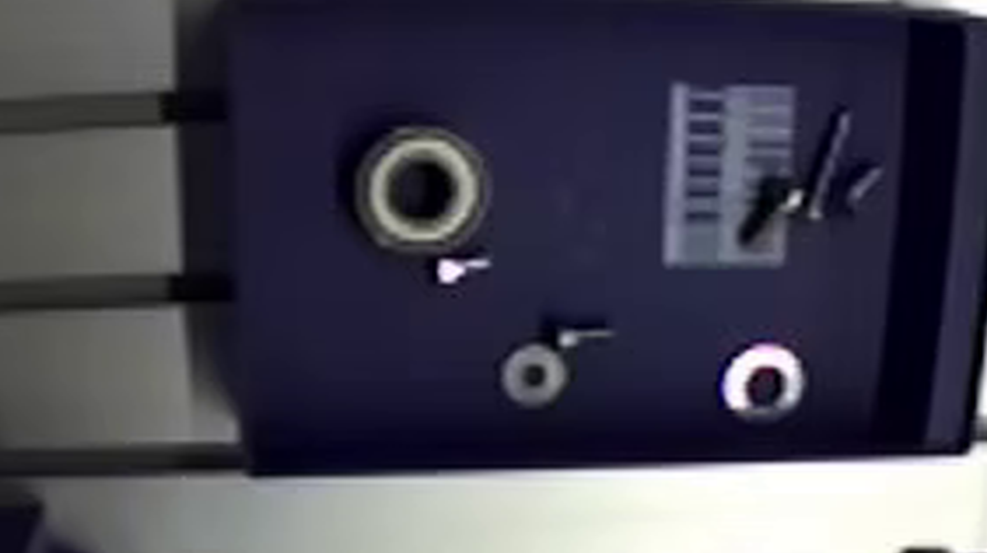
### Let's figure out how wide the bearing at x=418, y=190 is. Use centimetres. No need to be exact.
~3 centimetres.

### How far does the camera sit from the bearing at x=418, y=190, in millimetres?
~348 millimetres.

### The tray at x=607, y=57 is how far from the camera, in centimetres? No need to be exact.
~34 centimetres.

